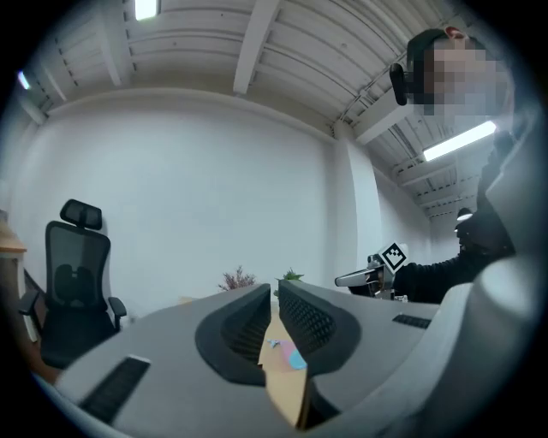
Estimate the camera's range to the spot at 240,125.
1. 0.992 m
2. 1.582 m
2. 1.582 m
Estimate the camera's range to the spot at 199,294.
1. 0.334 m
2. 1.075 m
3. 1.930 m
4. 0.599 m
2. 1.075 m
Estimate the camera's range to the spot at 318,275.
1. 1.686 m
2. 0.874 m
1. 1.686 m
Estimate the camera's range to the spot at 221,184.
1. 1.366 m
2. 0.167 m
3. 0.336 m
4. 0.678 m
1. 1.366 m
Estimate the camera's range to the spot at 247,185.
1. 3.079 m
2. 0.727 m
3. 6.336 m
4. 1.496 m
4. 1.496 m
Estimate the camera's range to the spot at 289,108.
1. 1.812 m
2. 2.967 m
1. 1.812 m
